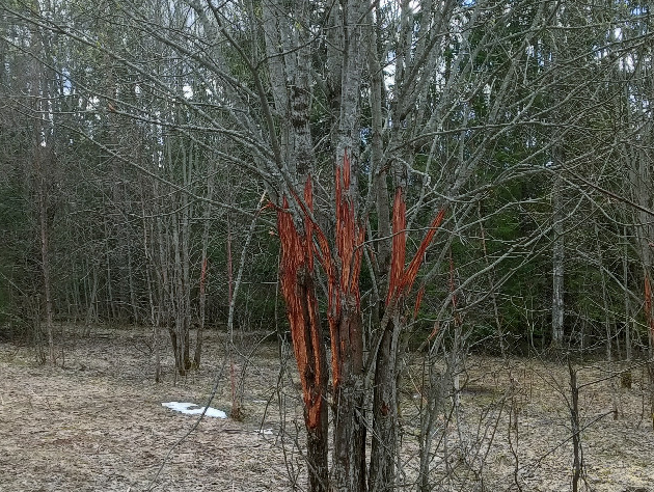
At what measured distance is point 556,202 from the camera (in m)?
5.39

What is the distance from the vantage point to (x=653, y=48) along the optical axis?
8.18 metres

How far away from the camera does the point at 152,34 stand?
12.2 ft

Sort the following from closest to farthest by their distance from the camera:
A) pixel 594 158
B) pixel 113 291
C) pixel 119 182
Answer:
1. pixel 594 158
2. pixel 119 182
3. pixel 113 291

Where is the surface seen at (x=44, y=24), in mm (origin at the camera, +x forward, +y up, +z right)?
(3650, 1066, -1362)

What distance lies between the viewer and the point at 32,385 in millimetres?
9812

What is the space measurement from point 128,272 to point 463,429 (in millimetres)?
9369

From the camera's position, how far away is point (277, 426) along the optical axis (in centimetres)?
798

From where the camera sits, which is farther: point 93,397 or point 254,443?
point 93,397

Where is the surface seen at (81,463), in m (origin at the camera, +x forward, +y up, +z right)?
(6.29, -1.78, -2.02)

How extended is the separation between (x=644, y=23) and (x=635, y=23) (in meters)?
1.21

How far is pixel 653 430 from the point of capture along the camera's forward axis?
8.94 metres

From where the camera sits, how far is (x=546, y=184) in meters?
10.9

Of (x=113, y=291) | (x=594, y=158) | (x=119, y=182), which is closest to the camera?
(x=594, y=158)

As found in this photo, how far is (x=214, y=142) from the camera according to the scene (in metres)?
8.62

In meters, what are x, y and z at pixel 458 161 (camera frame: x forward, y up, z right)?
(4.40, 0.48, 0.74)

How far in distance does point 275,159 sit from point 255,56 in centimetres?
52

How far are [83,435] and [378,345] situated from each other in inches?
170

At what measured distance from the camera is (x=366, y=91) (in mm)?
5232

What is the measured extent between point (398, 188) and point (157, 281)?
9226 millimetres

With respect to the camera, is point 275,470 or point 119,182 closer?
point 275,470

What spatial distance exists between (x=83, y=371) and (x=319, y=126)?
7014 mm

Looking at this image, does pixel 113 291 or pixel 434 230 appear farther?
pixel 113 291
